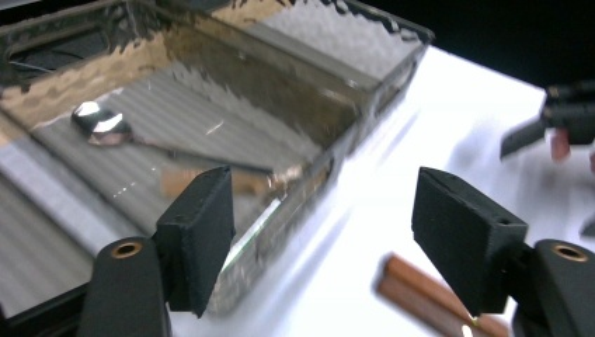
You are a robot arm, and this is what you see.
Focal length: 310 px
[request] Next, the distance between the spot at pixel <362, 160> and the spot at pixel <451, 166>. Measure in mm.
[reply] 92 mm
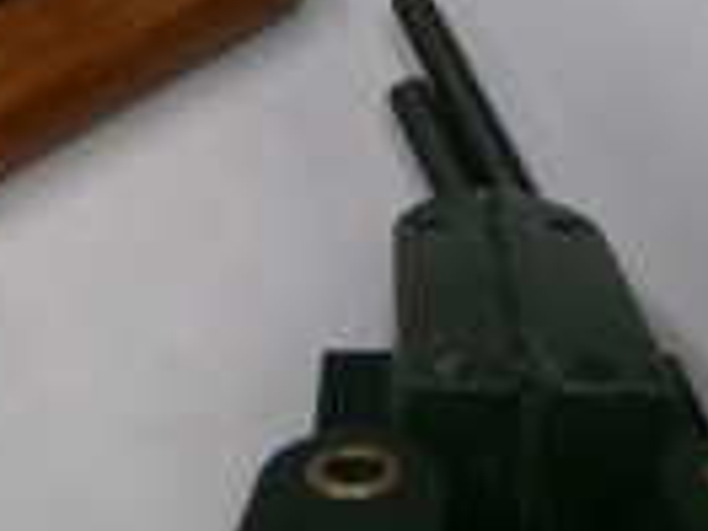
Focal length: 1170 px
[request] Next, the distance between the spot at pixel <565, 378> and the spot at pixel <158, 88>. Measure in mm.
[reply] 70 mm
